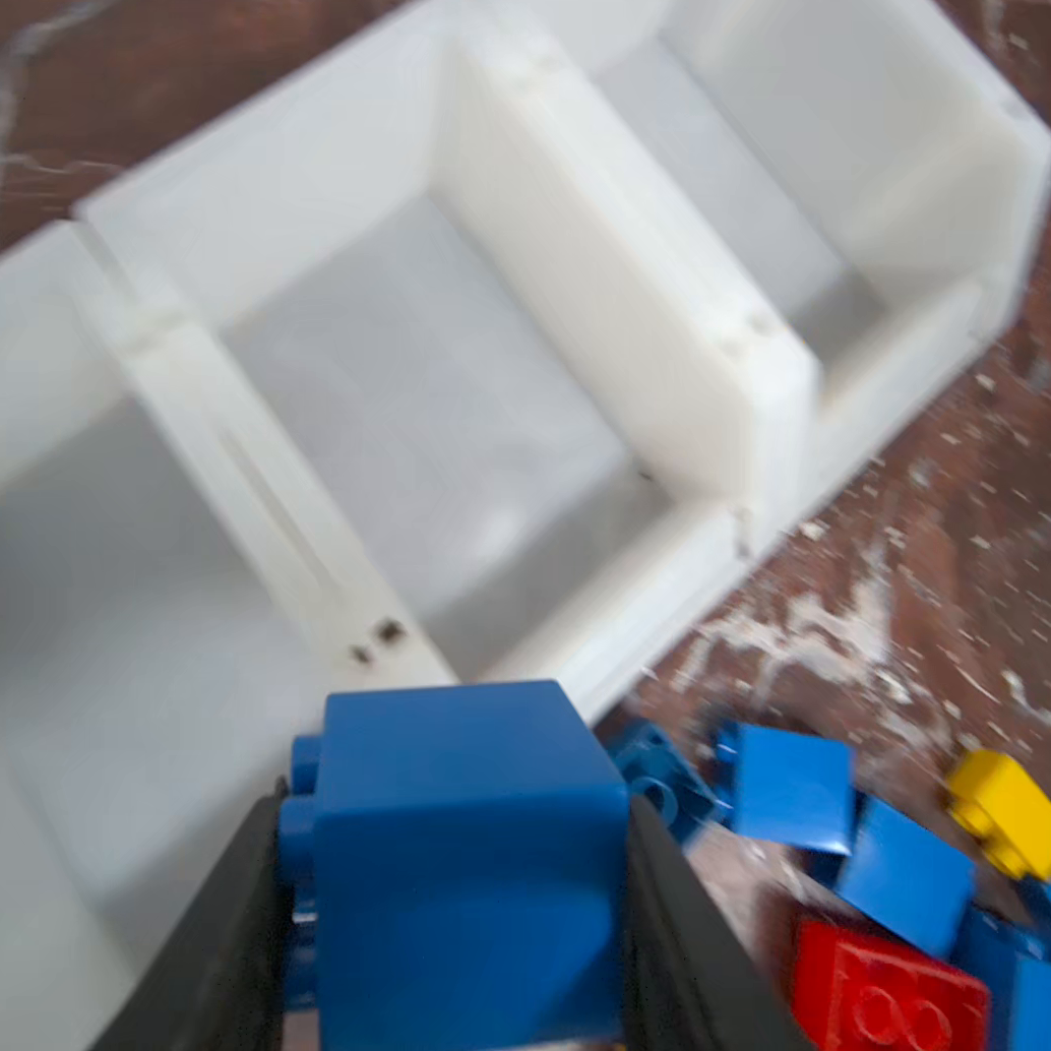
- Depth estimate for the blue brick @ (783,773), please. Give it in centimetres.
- About 22.2 centimetres
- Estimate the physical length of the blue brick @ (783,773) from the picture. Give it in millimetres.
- About 45 millimetres
